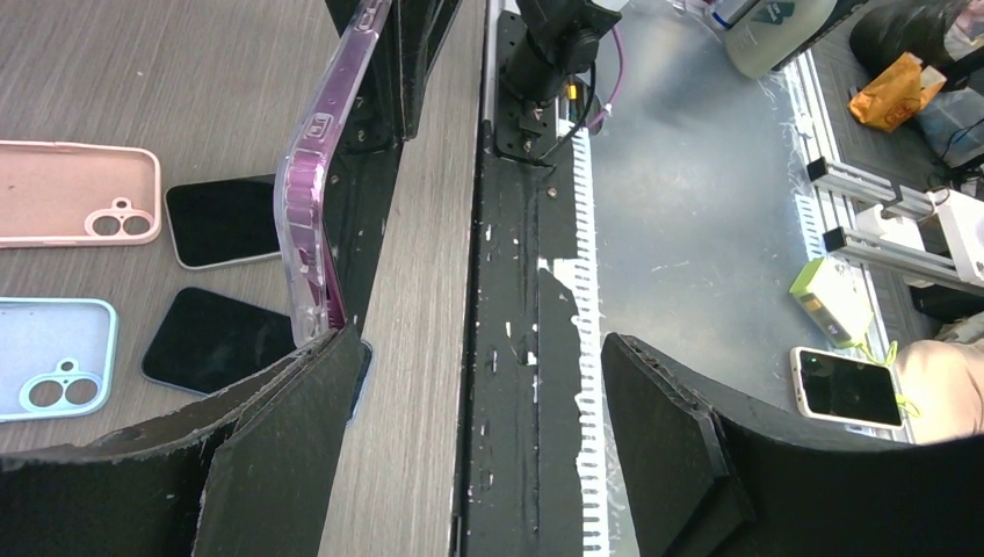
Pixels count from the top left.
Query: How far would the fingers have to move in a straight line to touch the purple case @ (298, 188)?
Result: The gap is 6.6 cm.
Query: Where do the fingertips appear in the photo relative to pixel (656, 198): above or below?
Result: The fingertips appear below pixel (656, 198) in the photo.
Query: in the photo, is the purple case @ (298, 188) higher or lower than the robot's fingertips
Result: In the photo, the purple case @ (298, 188) appears higher than the robot's fingertips.
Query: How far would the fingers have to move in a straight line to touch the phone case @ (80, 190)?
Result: The gap is 36.5 cm.
